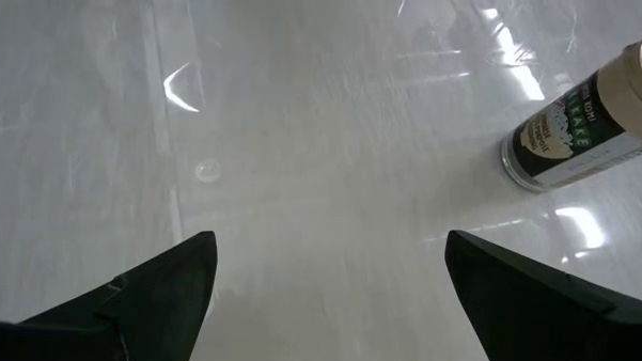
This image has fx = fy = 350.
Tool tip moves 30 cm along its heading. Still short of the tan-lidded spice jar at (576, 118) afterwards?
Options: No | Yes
No
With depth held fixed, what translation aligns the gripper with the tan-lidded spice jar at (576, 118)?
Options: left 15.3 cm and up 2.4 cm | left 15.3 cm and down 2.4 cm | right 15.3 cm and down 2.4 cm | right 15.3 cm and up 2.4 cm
right 15.3 cm and up 2.4 cm
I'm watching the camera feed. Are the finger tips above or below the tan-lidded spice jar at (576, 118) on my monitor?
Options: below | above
below
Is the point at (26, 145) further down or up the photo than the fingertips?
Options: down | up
up
